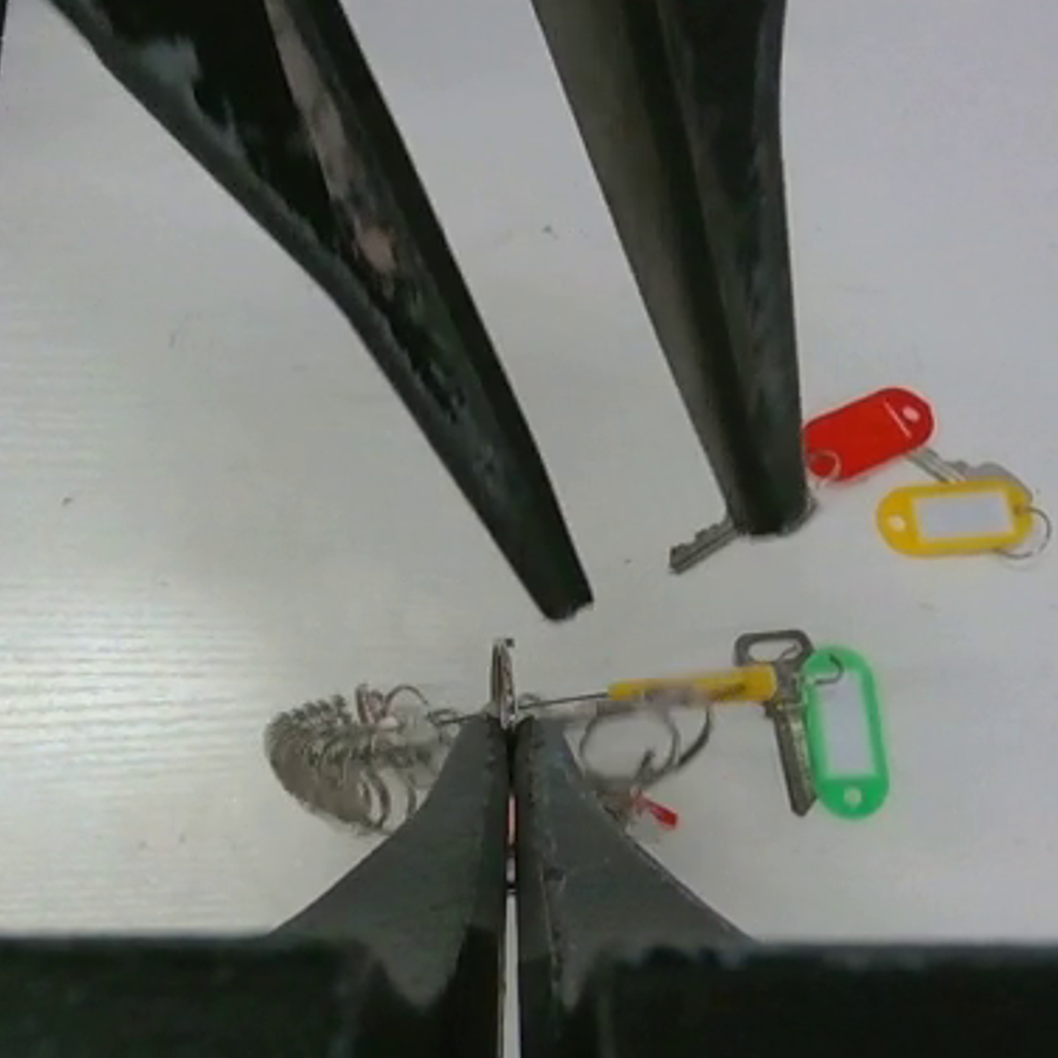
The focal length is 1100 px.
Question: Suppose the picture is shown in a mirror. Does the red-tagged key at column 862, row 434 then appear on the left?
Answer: yes

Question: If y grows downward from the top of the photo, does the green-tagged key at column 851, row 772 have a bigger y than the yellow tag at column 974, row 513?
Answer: yes

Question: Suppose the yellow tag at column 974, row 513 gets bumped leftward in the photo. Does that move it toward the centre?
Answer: yes

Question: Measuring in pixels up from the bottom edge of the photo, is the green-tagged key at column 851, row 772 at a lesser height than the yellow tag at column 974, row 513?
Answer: yes

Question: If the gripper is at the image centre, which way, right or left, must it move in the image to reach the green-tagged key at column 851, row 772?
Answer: right

